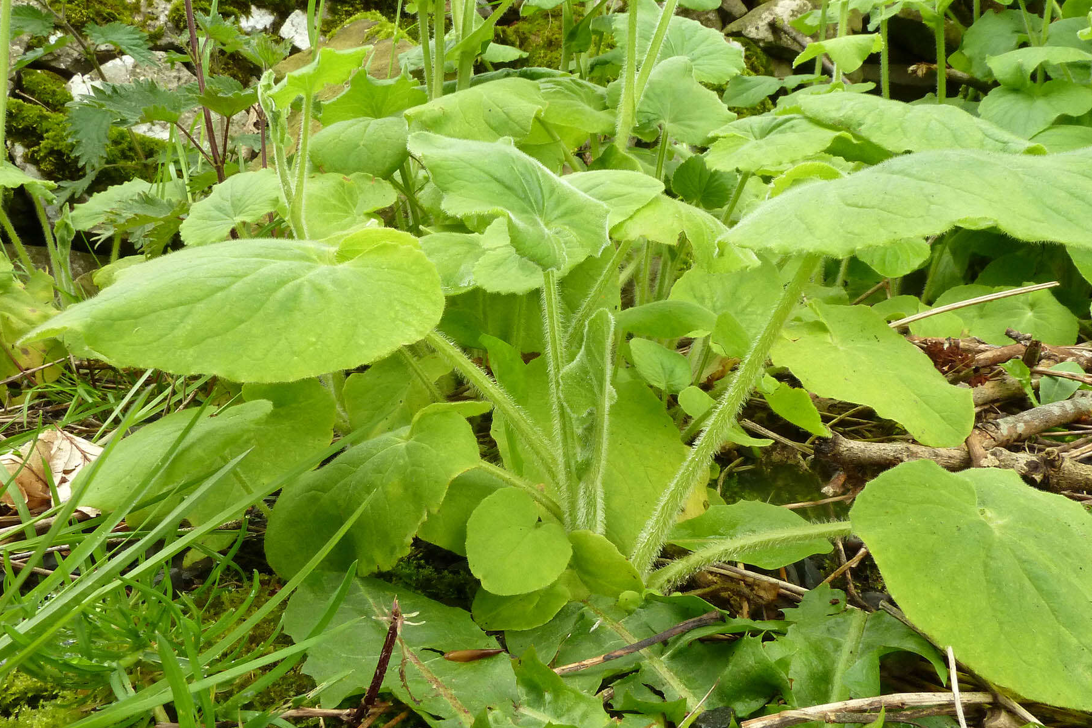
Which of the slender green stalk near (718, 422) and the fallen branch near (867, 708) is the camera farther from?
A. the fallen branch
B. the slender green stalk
B
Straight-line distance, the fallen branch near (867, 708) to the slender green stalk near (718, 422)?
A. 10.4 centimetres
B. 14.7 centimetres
A
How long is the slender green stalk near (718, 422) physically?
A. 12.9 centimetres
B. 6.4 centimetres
A
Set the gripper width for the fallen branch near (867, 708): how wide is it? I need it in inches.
0.2 inches
